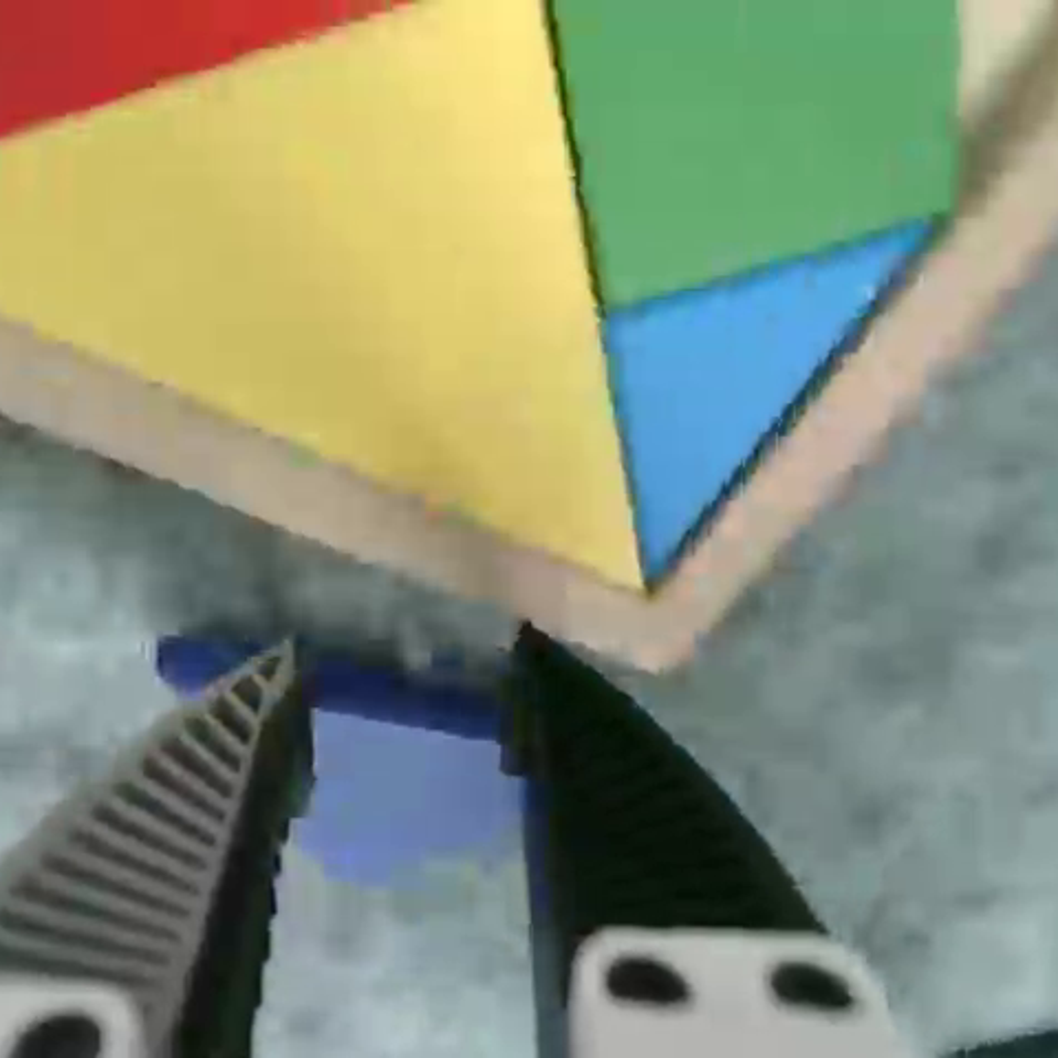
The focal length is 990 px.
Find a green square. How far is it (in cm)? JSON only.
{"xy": [750, 133], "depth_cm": 9.1}
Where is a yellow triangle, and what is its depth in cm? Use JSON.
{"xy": [320, 236], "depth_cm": 9.6}
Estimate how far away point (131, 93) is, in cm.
8.7
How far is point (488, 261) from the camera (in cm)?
9.9
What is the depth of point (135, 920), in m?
0.083
